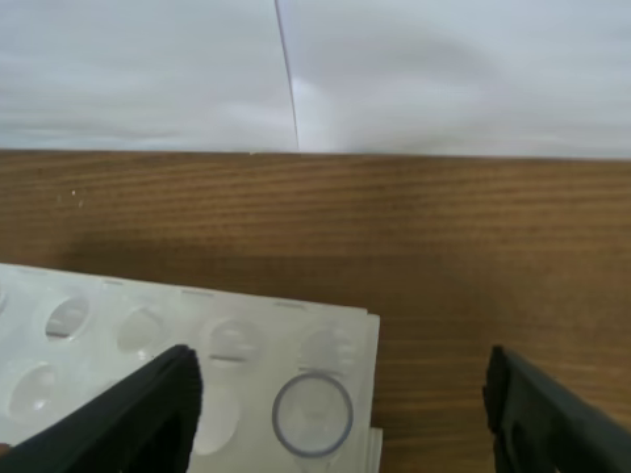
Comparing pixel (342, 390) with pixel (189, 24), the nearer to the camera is pixel (342, 390).
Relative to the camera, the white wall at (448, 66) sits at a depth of 23.2 centimetres.
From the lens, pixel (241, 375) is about 13.4 centimetres away.
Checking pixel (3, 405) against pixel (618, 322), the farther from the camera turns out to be pixel (618, 322).
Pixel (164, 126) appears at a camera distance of 29.2 centimetres.
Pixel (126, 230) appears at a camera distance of 27.8 centimetres.
